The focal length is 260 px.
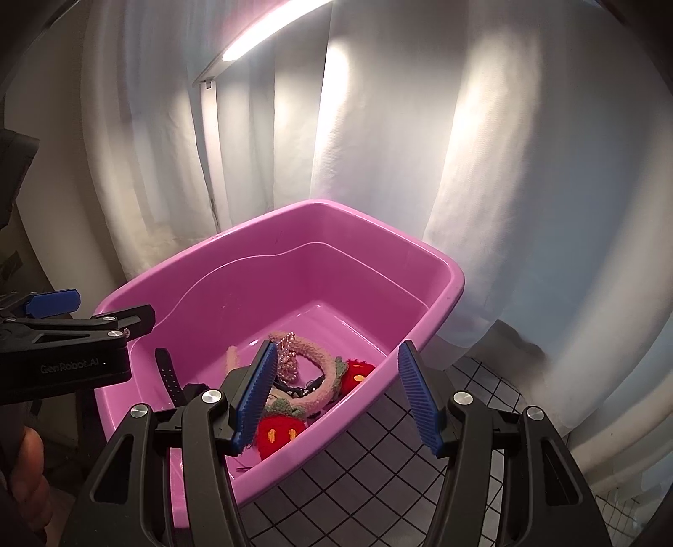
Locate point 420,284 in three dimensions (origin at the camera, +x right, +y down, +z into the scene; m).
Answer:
(0.097, -0.002, 0.293)

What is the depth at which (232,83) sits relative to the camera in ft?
1.086

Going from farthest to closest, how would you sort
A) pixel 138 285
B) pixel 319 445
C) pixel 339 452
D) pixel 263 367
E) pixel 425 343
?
pixel 339 452 → pixel 138 285 → pixel 425 343 → pixel 319 445 → pixel 263 367

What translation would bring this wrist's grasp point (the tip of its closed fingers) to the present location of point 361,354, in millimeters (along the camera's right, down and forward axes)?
(35, 65, 247)

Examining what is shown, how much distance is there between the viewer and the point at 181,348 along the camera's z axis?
28.6 cm

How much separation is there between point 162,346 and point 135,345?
3.8 centimetres

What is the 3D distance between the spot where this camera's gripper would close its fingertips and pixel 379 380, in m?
0.047

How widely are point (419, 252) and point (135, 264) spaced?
512 mm

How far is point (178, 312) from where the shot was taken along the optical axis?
0.881 ft

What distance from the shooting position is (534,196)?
0.174m

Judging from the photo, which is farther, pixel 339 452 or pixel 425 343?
pixel 339 452

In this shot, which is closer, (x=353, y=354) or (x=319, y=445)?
(x=319, y=445)

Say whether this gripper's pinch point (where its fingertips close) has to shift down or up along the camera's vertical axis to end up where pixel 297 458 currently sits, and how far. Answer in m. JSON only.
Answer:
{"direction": "down", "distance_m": 0.060}

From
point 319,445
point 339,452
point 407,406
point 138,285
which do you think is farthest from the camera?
point 407,406

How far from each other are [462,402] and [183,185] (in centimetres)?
52.7

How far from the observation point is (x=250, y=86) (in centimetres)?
36.6

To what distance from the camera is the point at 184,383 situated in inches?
12.03

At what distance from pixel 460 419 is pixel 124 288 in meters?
0.302

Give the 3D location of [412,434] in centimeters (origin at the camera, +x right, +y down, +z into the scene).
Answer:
(9.9, 19.6, 29.3)

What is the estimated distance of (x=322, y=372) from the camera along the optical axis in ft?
1.156

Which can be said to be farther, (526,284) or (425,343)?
(526,284)

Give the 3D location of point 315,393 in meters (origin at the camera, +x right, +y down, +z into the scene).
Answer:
(-0.026, 0.123, 0.278)

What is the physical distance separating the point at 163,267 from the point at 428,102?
1.227ft

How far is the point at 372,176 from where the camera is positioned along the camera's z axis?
35.2 centimetres

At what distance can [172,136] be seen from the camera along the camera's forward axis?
335 millimetres

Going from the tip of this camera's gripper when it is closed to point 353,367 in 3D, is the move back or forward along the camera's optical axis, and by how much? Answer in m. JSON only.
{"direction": "forward", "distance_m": 0.186}

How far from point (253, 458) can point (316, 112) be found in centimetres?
54.8
